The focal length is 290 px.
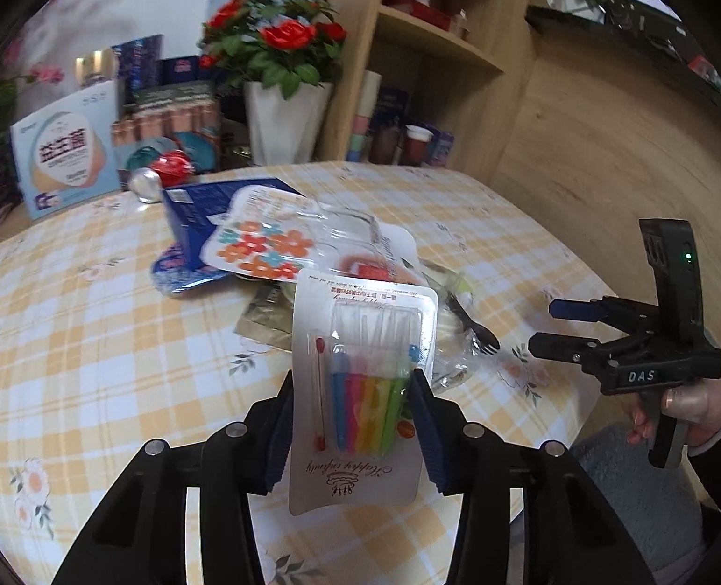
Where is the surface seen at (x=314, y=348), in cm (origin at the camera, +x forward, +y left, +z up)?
(11.4, 1.9, -2.2)

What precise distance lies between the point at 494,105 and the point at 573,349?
0.74 m

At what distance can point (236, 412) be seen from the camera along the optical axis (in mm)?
162

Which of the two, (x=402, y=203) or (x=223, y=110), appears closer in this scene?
(x=402, y=203)

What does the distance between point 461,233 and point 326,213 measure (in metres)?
0.26

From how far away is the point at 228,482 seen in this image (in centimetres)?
5.1

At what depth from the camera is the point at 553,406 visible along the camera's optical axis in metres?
0.21

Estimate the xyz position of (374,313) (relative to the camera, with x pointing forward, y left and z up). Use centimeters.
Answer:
(12.1, -0.6, -0.9)

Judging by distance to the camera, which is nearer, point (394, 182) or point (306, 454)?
point (306, 454)

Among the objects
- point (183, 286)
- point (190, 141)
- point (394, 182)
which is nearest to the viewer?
point (183, 286)

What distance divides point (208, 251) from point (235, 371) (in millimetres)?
86

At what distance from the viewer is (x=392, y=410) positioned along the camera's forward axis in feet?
0.37

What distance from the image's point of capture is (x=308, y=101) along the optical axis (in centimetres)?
43.2

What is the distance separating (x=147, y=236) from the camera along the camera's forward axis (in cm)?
26.8

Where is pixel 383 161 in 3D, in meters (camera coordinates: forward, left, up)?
(0.664, -0.059, 0.326)

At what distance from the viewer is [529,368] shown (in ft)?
0.80

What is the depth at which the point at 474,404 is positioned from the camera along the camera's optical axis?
20.4cm

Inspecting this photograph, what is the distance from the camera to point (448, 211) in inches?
18.69

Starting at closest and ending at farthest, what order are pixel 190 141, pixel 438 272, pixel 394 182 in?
pixel 438 272 → pixel 190 141 → pixel 394 182

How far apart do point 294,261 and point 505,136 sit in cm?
81.4

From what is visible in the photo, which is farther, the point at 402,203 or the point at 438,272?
the point at 402,203

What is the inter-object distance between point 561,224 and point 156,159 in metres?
0.93

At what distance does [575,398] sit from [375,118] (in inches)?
34.03
